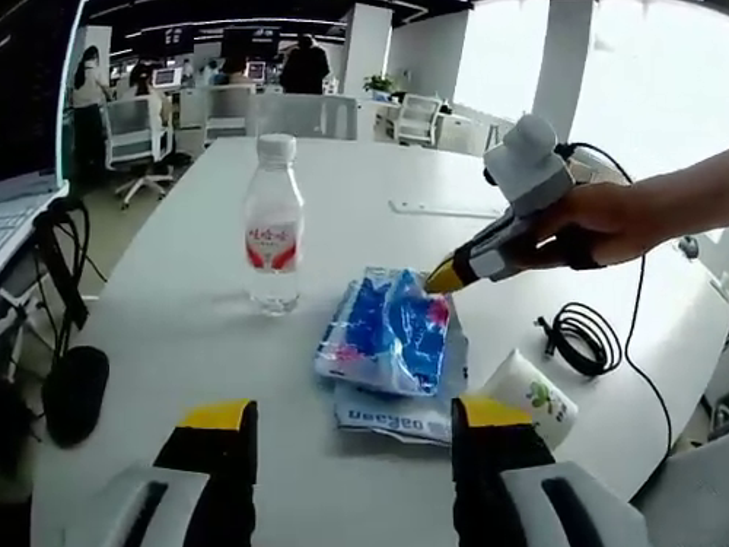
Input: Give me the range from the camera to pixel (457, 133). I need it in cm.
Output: Approximately 324.4 centimeters.
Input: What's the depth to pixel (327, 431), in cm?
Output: Approximately 21.5 centimeters.
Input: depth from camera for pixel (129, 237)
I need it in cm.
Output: Approximately 161.7 centimeters.
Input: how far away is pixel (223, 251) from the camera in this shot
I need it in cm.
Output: Approximately 38.6 centimeters.
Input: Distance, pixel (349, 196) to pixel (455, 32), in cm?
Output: Approximately 506.6 centimeters.
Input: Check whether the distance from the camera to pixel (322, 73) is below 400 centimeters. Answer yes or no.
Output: Yes.
